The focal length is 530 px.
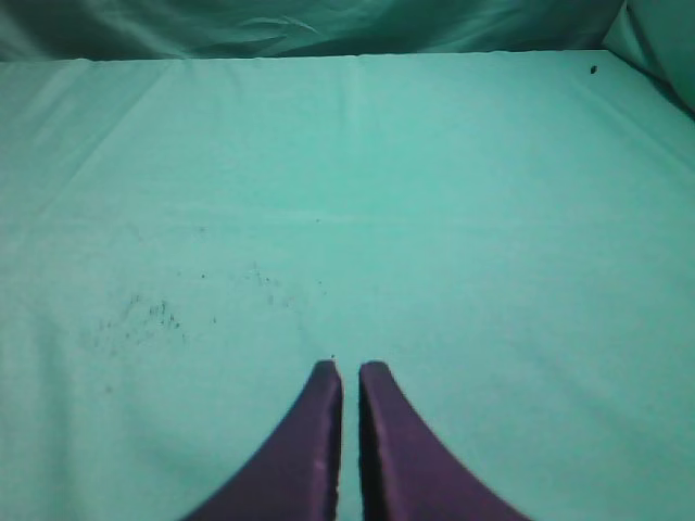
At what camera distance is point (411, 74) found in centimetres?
60.0

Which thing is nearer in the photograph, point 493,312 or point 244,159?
point 493,312

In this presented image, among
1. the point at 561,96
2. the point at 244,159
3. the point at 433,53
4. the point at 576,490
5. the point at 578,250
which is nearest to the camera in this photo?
the point at 576,490

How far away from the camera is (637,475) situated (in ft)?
0.76

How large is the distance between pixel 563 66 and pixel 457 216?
0.32m

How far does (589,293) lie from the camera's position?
1.046 ft

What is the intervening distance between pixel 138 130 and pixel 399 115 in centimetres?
25.5

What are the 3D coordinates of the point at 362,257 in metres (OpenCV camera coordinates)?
(0.008, 0.011, 0.355)

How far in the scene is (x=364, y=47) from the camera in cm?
69.4

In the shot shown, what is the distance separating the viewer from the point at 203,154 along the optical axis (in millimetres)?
478

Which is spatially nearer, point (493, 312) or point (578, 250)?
point (493, 312)

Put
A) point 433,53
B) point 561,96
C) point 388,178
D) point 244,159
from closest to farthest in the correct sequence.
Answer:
point 388,178 → point 244,159 → point 561,96 → point 433,53

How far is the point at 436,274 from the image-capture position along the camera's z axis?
339 millimetres

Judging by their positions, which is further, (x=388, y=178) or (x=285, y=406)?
(x=388, y=178)

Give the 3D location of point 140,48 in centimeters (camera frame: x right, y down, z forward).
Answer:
(-28.6, -26.4, 73.4)

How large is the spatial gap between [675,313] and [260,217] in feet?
0.90

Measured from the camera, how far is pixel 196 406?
0.888ft

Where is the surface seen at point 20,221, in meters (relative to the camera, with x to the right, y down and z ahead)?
(-0.252, -0.015, 0.411)

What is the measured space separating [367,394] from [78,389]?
0.790 feet

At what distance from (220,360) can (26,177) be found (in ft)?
0.97

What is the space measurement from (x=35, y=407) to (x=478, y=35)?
2.008ft

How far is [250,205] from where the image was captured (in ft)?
1.35

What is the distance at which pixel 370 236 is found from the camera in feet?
1.23
